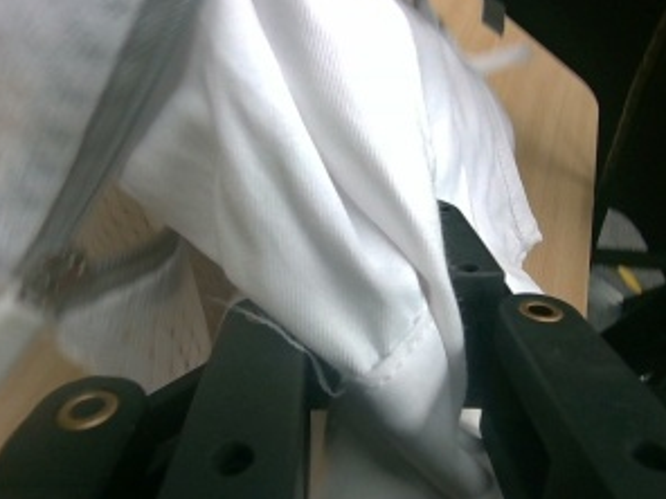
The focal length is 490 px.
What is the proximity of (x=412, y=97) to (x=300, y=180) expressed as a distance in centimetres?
2.8

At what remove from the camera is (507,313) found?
2.94 inches

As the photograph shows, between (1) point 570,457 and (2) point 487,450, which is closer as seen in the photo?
(1) point 570,457

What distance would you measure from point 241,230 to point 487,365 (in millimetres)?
46

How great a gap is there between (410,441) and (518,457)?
0.64 inches

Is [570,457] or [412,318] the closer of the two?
[570,457]

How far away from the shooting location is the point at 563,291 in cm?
26.7

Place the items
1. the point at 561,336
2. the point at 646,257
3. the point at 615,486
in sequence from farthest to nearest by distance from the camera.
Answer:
1. the point at 646,257
2. the point at 561,336
3. the point at 615,486

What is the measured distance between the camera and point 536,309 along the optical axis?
7.7 centimetres

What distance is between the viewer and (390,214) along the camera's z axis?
0.077m

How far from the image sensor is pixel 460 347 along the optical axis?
7.9 cm

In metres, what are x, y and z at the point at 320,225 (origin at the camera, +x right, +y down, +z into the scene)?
(-0.002, -0.004, 0.075)

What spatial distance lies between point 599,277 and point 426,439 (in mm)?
1591

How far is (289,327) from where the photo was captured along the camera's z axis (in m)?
0.075

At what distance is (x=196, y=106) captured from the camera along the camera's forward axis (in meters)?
0.077

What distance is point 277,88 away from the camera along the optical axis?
0.075m

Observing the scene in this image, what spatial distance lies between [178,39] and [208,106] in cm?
1.1

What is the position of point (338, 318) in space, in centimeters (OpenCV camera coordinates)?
(0.1, 1.1, 7.5)

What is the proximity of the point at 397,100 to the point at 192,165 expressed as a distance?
35 millimetres

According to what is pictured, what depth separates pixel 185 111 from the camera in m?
0.077

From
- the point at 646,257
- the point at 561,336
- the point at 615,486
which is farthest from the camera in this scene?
the point at 646,257

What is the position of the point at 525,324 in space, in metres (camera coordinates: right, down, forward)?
(0.029, 0.011, 0.072)
